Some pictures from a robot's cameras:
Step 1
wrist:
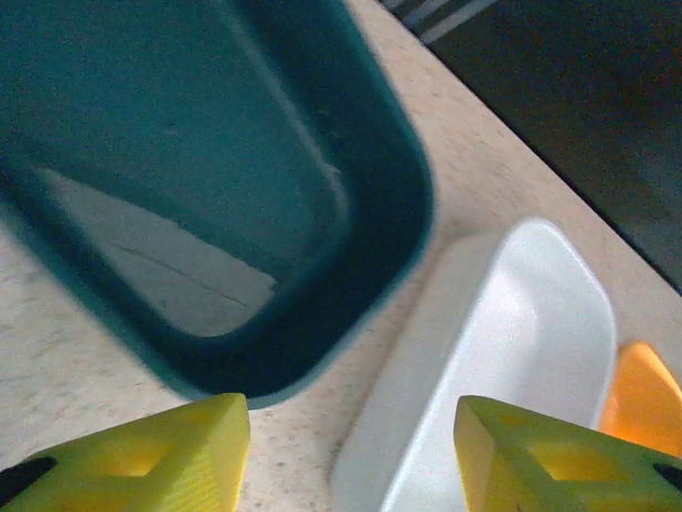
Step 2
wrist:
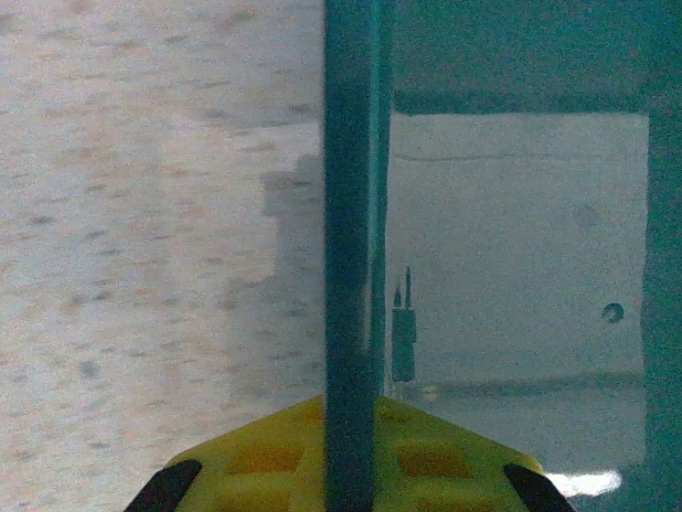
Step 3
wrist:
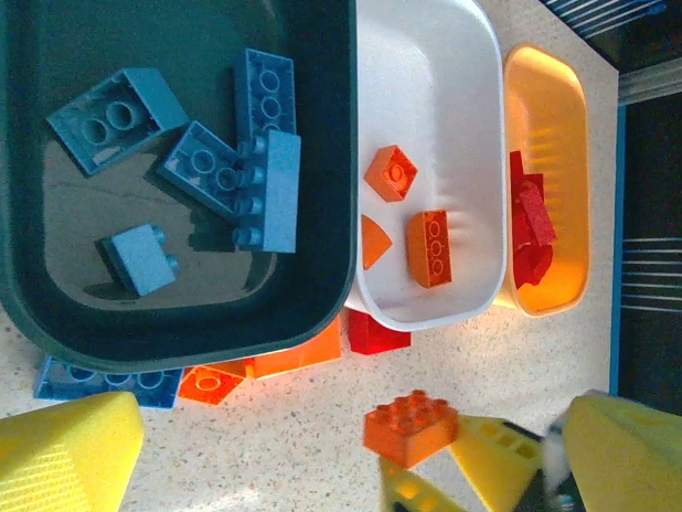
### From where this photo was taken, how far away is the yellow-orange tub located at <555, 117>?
46.3 cm

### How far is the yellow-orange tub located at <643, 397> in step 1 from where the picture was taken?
42.4 cm

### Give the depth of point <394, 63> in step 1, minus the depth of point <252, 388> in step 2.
17.5 cm

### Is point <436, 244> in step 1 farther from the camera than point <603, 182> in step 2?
yep

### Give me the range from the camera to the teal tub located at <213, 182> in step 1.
22.6 cm

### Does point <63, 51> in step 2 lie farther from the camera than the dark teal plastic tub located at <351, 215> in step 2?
yep

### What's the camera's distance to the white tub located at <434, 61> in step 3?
37.4 cm

